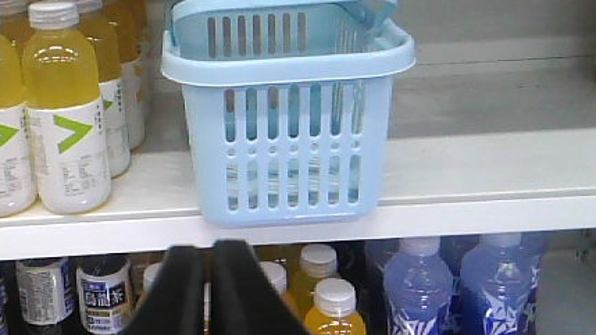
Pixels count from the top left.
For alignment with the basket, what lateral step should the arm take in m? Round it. That's 0.07 m right.
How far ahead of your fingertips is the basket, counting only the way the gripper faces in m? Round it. About 0.38 m along the axis.
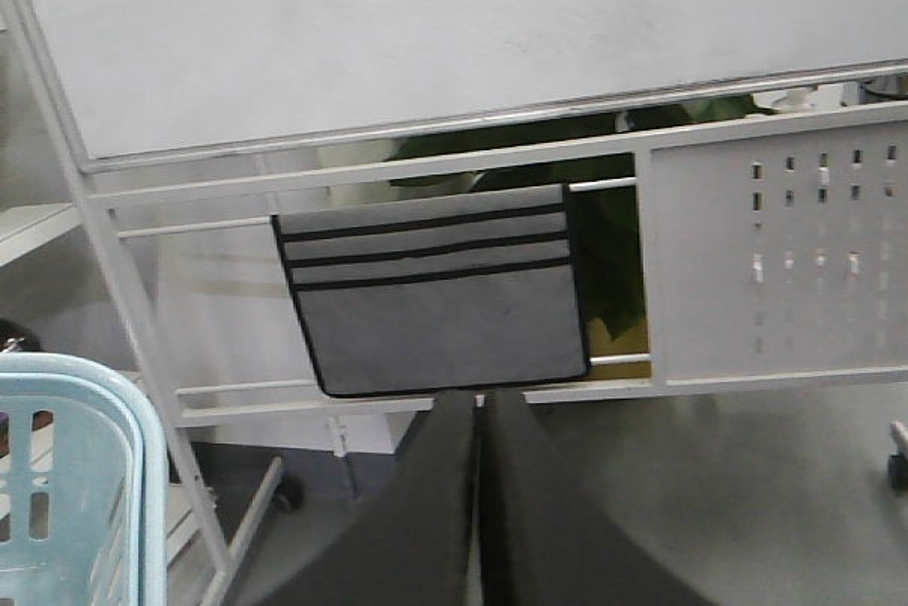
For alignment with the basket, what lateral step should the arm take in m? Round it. That's 0.17 m left.
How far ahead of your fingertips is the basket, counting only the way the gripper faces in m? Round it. About 0.17 m along the axis.
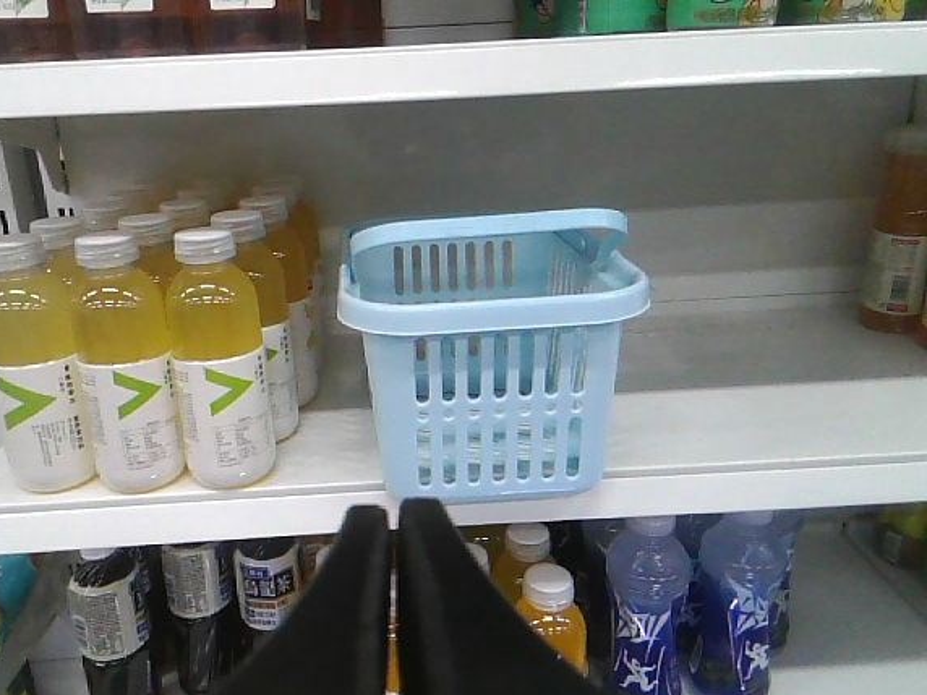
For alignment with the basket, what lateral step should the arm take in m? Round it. That's 0.07 m right.
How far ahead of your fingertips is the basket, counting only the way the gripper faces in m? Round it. About 0.35 m along the axis.
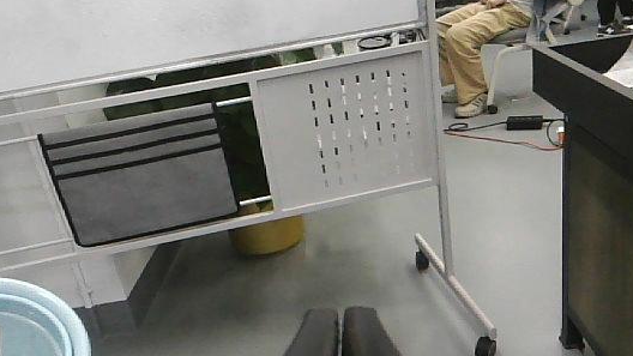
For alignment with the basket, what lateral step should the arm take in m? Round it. That's 0.16 m left.
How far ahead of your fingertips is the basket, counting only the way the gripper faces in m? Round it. About 0.17 m along the axis.
